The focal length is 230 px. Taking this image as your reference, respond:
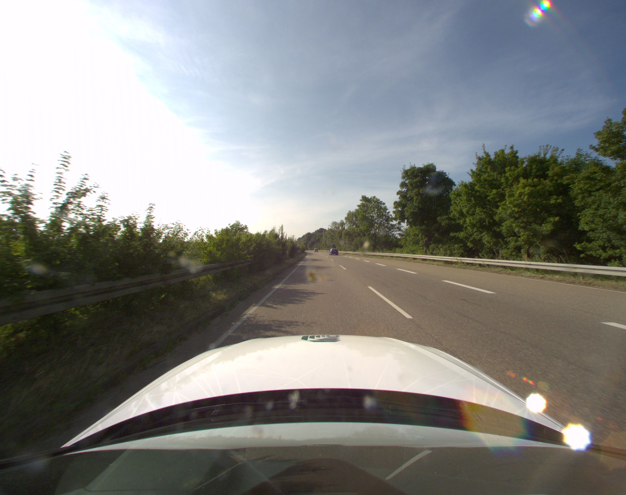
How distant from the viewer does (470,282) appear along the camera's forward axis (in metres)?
9.84

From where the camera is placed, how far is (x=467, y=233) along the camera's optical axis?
19.8 metres

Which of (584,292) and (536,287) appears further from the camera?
(536,287)

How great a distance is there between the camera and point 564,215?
521 inches

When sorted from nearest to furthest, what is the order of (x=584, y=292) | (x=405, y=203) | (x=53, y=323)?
(x=53, y=323) → (x=584, y=292) → (x=405, y=203)

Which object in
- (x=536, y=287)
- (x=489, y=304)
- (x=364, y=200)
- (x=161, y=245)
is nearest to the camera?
(x=161, y=245)

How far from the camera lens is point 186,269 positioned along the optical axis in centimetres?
592

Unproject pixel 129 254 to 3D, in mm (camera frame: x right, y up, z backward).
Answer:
(-3291, -137, -4093)

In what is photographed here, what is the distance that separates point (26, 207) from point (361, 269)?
15.7 meters

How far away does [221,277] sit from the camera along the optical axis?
27.2 ft

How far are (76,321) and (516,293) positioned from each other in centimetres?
1091

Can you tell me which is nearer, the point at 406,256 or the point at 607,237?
the point at 607,237

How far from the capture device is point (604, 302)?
6.29 metres

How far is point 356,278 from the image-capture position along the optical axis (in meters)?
11.8

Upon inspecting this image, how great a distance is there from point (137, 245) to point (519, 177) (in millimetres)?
20867

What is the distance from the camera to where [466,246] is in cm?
2353

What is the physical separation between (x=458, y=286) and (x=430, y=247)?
1906cm

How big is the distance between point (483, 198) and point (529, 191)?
4676mm

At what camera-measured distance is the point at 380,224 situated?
3831 centimetres

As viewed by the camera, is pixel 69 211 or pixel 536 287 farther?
pixel 536 287

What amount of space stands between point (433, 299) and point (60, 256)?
7829 mm

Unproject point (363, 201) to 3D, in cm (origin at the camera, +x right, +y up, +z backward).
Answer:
(793, 748, -4032)

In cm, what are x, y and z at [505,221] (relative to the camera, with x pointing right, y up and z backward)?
(1266, 166, -1573)
